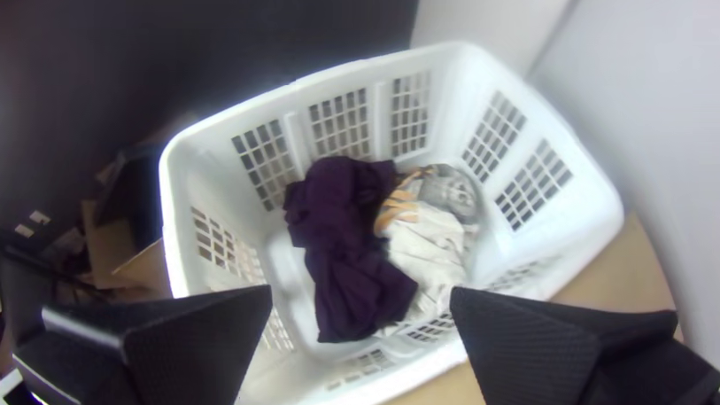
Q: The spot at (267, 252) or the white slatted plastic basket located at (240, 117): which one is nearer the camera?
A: white slatted plastic basket located at (240, 117)
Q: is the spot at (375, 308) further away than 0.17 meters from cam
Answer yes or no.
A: yes
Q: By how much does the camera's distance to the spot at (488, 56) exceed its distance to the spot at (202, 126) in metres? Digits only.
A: 0.075
